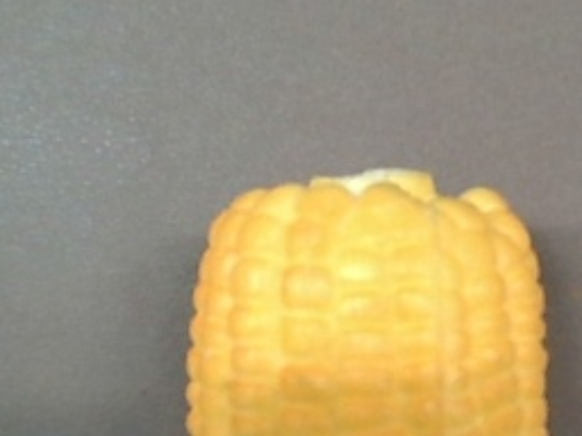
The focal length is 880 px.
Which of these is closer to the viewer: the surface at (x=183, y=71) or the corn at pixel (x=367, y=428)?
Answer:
The corn at pixel (x=367, y=428)
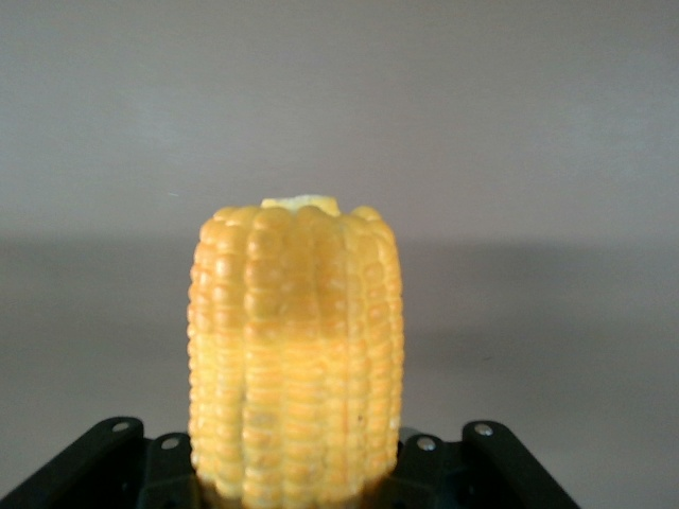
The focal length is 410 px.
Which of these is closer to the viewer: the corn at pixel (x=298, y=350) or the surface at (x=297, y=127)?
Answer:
The corn at pixel (x=298, y=350)
